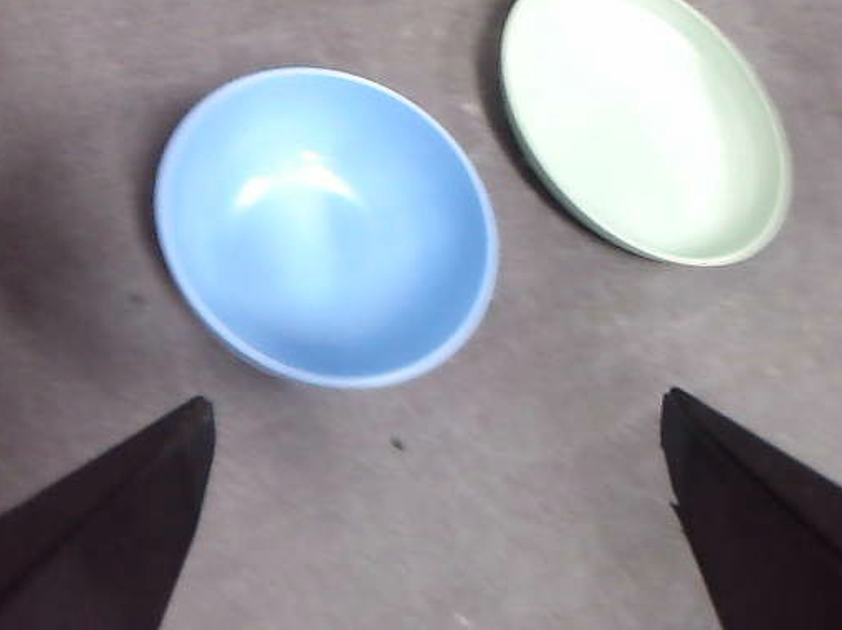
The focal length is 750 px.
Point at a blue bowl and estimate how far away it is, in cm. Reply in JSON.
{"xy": [326, 233], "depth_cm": 34.6}
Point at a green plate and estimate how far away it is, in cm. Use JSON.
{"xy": [647, 124], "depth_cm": 47.3}
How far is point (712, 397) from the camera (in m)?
0.410
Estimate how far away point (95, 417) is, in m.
0.285
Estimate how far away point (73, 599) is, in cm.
8.4
